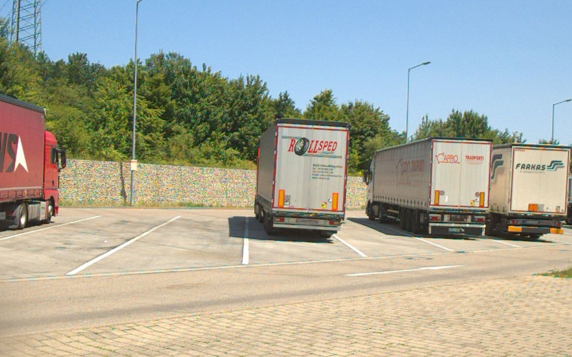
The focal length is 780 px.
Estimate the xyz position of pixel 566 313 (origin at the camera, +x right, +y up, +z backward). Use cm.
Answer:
(369, -169, -1032)

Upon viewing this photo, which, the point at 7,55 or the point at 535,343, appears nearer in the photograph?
the point at 535,343

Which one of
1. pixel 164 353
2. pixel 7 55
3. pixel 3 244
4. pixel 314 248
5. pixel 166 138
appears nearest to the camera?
pixel 164 353

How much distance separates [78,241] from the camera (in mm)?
22419

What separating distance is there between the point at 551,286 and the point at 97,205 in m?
35.7

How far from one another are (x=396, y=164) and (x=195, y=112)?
21.7m

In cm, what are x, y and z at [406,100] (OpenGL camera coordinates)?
(1072, 664, -6986)

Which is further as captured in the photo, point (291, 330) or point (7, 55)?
point (7, 55)

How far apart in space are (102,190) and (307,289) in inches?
1400

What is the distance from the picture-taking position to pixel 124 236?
25204mm

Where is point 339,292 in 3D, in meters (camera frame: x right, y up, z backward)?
(0.89, -1.79, -12.78)

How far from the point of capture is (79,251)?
64.6 ft

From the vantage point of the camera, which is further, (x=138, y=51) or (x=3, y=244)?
(x=138, y=51)

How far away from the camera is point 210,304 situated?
10.8m

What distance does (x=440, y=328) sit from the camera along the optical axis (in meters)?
8.79

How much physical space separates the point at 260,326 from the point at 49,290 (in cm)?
520

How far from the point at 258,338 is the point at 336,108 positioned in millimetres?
64155

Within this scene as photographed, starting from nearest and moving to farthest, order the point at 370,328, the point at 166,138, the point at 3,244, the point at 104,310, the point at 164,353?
1. the point at 164,353
2. the point at 370,328
3. the point at 104,310
4. the point at 3,244
5. the point at 166,138

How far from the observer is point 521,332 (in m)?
8.74

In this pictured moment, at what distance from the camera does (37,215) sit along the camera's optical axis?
27332 mm

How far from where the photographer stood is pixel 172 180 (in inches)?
2007

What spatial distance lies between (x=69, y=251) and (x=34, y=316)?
1037 centimetres

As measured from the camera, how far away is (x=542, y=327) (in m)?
9.07
